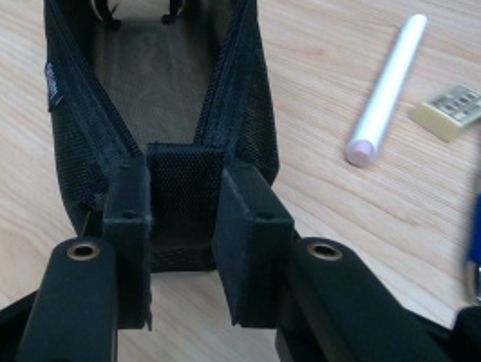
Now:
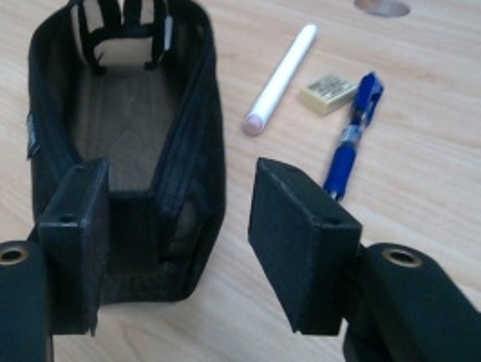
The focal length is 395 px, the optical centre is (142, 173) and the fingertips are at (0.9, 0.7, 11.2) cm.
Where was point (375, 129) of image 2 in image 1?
out of view
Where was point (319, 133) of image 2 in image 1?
[446, 165]
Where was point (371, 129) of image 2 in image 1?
out of view
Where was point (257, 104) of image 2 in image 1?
[363, 123]
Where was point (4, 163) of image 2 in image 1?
[39, 190]
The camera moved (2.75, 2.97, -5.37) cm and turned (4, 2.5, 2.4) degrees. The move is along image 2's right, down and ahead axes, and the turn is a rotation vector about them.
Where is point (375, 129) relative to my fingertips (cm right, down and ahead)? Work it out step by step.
Same point in image 1: out of view, so can't triangulate
Depth ≈ 25.5 cm
Right of the camera ≈ 15.2 cm
Down from the camera ≈ -2.9 cm
From the fingertips = (right, down, depth) - fingertips = (15.2, -2.9, 25.5) - (0.9, 0.7, 11.2) = (14.3, -3.6, 14.3) cm
Would closing now pinch that exact spot? no
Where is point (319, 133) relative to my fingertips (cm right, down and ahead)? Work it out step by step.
Same point in image 1: (446, 165)
Lens distortion: small
With the camera's turn undone = (446, 165) rotated by (-4, -2.5, -2.4) degrees = (419, 180)
Parallax in x = 419 - 319 = 100 px
Pixels from centre = 419 - 142 = 277 px
Depth = (focal length · move right - pixels from centre · move ahead) / parallax = (395 · 2.75 - 277 · (-5.37)) / 100 = (1086.25 - (-1487.49)) / 100 = 2573.74 / 100 = 25.7 cm
Right of the camera = (x - centre x) · depth / focal length = (319 - 142) · 25.7 / 395 = 11.5 cm
Down from the camera = (y - centre y) · depth / focal length = (133 - 173) · 25.7 / 395 = -2.6 cm
From the fingertips = (right, down, depth) - fingertips = (11.5, -2.6, 25.7) - (0.9, 0.7, 11.2) = (10.6, -3.3, 14.5) cm
Would closing now pinch that exact spot? no
